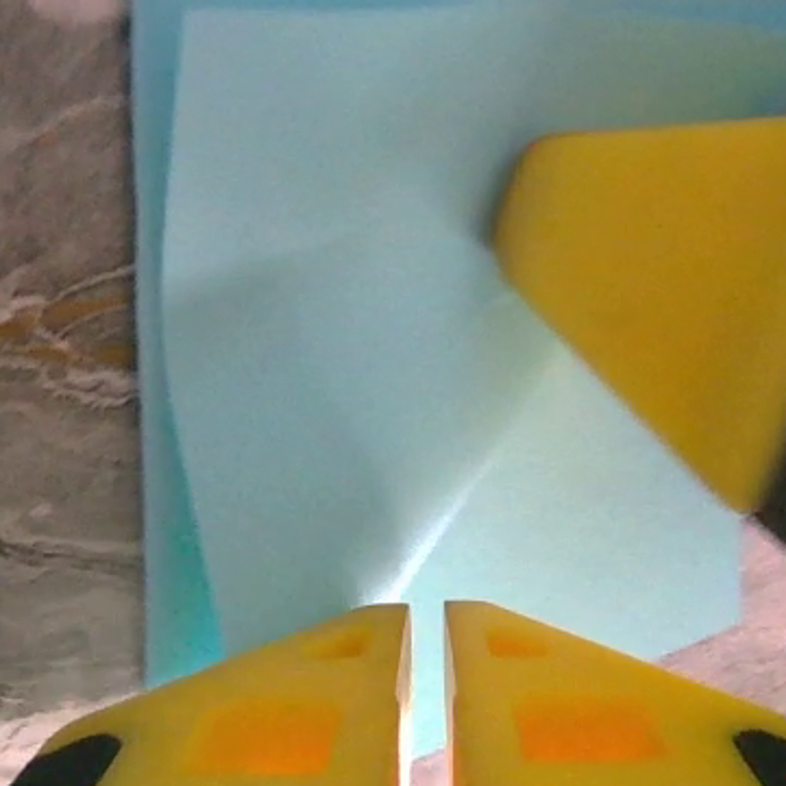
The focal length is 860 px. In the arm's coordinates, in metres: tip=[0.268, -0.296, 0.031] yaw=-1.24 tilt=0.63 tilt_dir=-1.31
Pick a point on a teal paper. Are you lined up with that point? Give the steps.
Teal paper: pixel (393, 436)
Going straight down, the gripper lands at: (345, 564)
Offset right in the picture ≈ 0.008 m
Offset up in the picture ≈ 0.016 m
Picture right, in the arm's axes = (cos(yaw), sin(yaw)) = (cos(-1.24), sin(-1.24)) = (0.325, -0.946)
Picture up, in the arm's axes = (-sin(yaw), cos(yaw)) = (0.946, 0.325)
Move = offset right × picture right + offset up × picture up = 0.008 × (0.325, -0.946) + 0.016 × (0.946, 0.325) = (0.018, -0.002) m
Goal = tip + move = (0.268, -0.296) + (0.018, -0.002) = (0.286, -0.298) m
Length of the move = √(0.018² + (-0.002)²) = 0.018 m
Lined up (within 0.02 m)? 0.018 < 0.02, so yes
